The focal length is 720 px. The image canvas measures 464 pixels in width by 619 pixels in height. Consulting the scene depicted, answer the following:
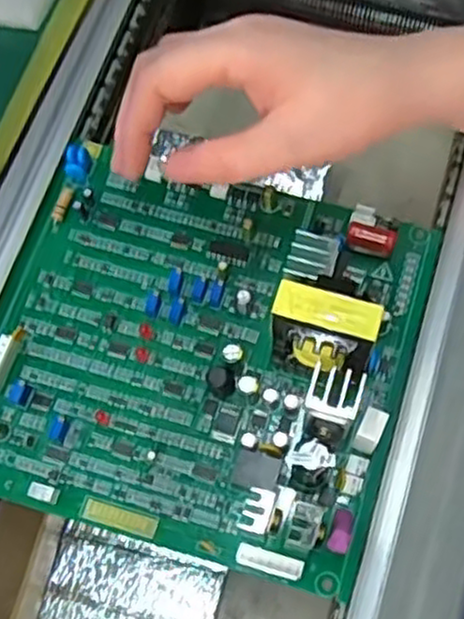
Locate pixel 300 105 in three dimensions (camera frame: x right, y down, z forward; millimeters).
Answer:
(28, -79, 294)

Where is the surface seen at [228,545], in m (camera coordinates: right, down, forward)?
(-0.001, 0.101, 0.296)

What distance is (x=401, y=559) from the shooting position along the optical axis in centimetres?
27.7

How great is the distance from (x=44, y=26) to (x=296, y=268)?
0.18 m

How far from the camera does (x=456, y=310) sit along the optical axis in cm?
31.4

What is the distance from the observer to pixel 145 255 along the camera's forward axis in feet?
1.15

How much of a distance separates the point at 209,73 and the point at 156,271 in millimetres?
97

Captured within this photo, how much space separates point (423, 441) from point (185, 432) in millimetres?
103

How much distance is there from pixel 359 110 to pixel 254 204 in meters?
0.08

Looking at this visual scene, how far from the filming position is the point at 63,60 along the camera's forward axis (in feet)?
1.25

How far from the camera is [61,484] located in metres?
0.31

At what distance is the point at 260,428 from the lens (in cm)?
31.5

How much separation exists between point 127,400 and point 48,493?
2.07 inches

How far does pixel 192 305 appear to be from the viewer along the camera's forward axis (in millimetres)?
340

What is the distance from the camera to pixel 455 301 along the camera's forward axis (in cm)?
31.6

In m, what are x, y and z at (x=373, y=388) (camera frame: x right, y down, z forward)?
(0.064, 0.037, 0.321)

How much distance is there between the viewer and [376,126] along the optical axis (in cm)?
30.1
